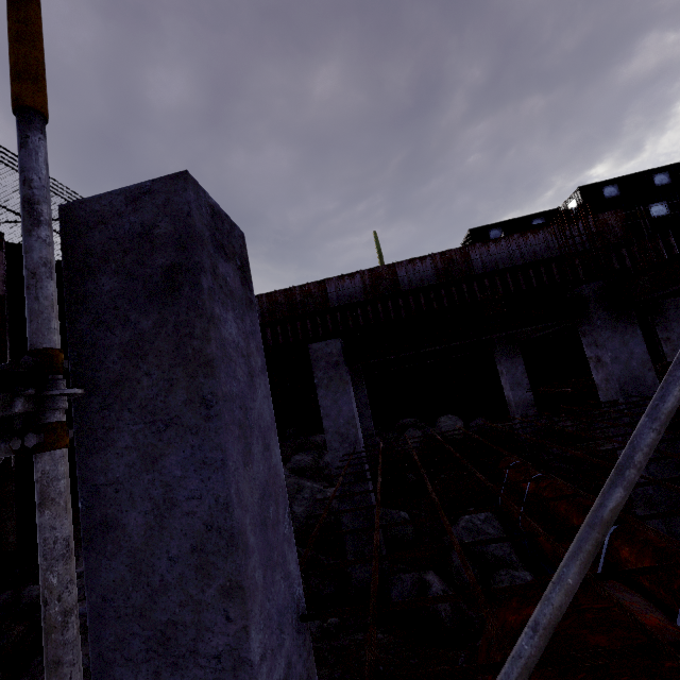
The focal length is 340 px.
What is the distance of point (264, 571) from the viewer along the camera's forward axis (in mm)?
1339

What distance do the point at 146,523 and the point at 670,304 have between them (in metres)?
14.1

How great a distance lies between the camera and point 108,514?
127 centimetres

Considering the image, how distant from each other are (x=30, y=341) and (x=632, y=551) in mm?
6353

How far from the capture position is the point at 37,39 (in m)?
1.22

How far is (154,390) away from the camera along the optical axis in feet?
4.31

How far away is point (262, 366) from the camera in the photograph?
184cm

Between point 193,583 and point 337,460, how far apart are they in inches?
198

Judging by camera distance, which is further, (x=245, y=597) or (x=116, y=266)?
(x=116, y=266)

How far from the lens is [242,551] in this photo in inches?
47.6

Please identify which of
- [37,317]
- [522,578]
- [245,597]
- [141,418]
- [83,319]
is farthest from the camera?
[522,578]

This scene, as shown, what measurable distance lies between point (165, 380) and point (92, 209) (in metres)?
0.83

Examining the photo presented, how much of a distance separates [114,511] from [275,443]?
2.38 ft

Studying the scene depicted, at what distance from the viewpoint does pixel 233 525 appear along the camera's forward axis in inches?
47.4

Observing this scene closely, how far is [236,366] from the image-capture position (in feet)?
4.91

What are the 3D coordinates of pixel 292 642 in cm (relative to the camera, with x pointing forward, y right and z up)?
(146, -20, -130)

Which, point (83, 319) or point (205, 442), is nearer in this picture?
point (205, 442)

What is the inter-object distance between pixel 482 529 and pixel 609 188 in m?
22.9

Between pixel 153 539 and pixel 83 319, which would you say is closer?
pixel 153 539

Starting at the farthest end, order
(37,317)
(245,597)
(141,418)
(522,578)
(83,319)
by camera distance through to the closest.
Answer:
1. (522,578)
2. (83,319)
3. (141,418)
4. (245,597)
5. (37,317)

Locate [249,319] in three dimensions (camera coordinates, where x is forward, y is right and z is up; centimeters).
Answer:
(178, -48, 11)

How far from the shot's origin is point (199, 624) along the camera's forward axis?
117 cm

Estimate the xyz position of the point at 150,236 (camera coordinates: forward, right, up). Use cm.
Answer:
(141, -78, 43)
